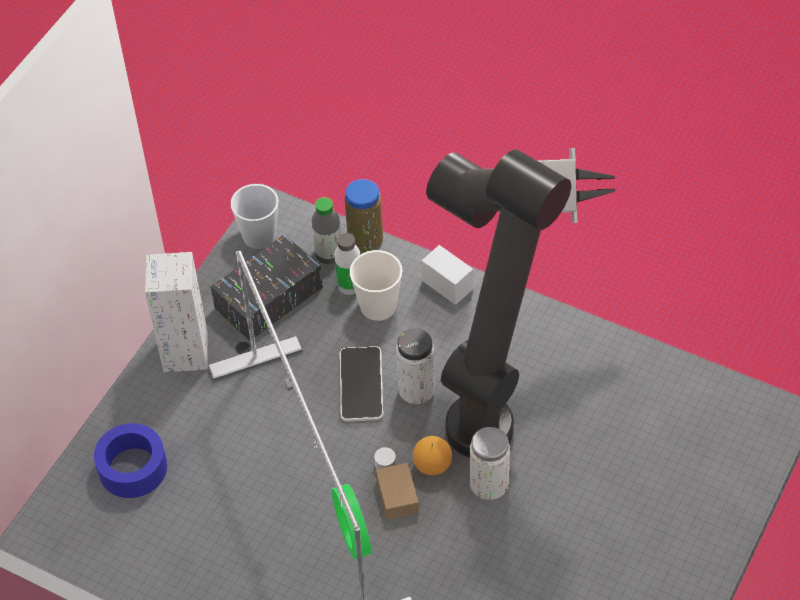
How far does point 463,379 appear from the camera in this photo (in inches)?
114.91

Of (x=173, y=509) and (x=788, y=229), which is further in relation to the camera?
(x=788, y=229)

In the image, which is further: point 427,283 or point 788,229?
point 788,229

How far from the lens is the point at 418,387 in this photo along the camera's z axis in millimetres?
3067

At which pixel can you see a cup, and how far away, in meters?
(256,214), 3.333 meters

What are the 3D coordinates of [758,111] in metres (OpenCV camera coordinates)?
(0.852, -0.448, 4.430)

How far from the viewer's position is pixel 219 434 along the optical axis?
3.09 m

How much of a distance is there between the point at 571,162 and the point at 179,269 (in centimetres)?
65.2

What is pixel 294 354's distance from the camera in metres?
3.18

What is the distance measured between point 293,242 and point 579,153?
1.30 meters

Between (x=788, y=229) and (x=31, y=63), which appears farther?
(x=788, y=229)

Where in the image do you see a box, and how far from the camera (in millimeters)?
(275,283), 3192 millimeters

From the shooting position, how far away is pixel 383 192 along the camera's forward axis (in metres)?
4.32

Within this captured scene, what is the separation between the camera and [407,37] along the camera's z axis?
4.61 meters

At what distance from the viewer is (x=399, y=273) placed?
3168mm

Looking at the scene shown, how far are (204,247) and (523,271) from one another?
158.7 cm

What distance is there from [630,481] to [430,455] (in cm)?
32.7

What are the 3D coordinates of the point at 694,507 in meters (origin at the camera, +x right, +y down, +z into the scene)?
(0.470, 0.331, 2.979)

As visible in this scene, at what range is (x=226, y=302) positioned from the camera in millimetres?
3177
